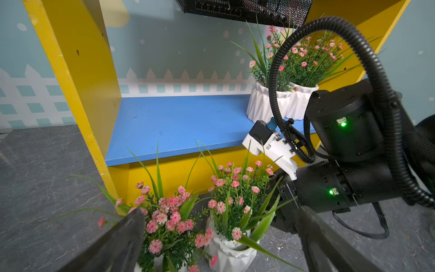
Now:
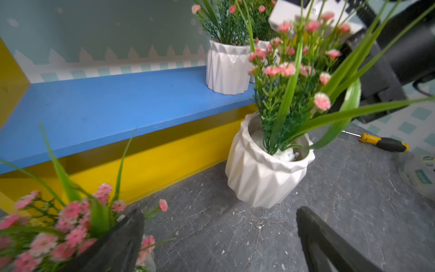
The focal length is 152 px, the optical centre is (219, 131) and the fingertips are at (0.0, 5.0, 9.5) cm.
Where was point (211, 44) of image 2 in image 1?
[257, 86]
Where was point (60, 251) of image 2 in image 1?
[169, 224]
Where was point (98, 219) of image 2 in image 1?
[186, 209]
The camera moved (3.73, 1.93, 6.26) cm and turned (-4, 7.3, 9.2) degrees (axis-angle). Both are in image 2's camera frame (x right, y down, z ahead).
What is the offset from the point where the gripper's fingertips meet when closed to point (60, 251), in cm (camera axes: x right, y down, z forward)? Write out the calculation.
Same point in image 1: (169, 224)
Lens distortion: small
Corrected for the turn = (169, 224) rotated by (4, -7.3, -9.2) degrees = (164, 222)
Shift in x = 164 - 60 = 104 px
Pixels from centre = 164 - 219 = -55 px
Depth = (focal length * move right - pixels from centre * move ahead) / shift = (152 * 3.73 - (-55) * 6.26) / 104 = (566.96 - (-344.3)) / 104 = 911.26 / 104 = 8.8 cm
Right of the camera ~ -9.2 cm
Down from the camera ~ 6.5 cm
Offset = (right, down, depth) - fingertips = (-9.2, 6.5, 8.8) - (0.0, 5.0, 9.5) = (-9.2, 1.5, -0.7) cm
Between the fingers? no
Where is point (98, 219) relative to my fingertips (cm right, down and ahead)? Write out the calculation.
Same point in image 1: (186, 209)
Lens distortion: small
Corrected for the turn = (186, 209) rotated by (4, -7.3, -9.2) degrees = (179, 204)
Shift in x = 179 - 98 = 81 px
Pixels from centre = 179 - 219 = -40 px
Depth = (focal length * move right - pixels from centre * move ahead) / shift = (152 * 3.73 - (-40) * 6.26) / 81 = (566.96 - (-250.4)) / 81 = 817.36 / 81 = 10.1 cm
Right of the camera ~ -8.0 cm
Down from the camera ~ 5.4 cm
Offset = (right, down, depth) - fingertips = (-8.0, 5.4, 10.1) - (0.0, 5.0, 9.5) = (-8.0, 0.4, 0.6) cm
Between the fingers? no
